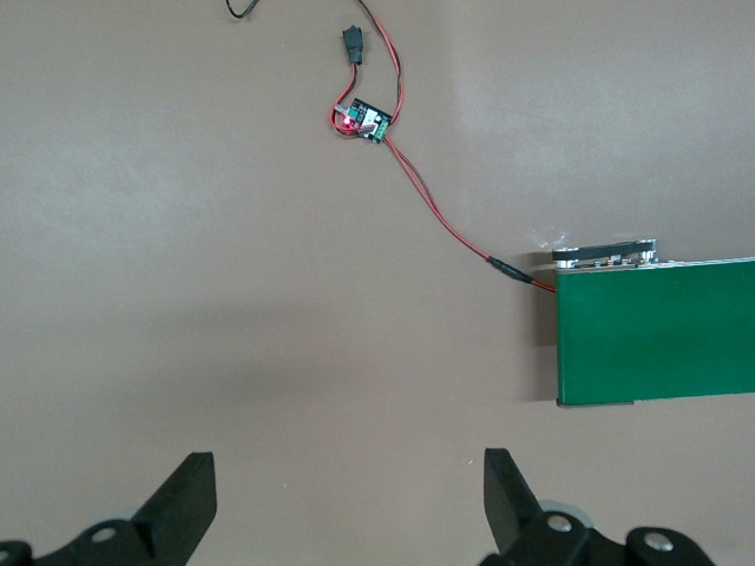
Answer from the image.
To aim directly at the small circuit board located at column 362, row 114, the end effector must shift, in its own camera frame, up.
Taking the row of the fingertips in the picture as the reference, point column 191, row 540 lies below it.
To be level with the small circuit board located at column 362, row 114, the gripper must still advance 38.3 cm.
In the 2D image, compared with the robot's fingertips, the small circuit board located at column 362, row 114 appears higher.
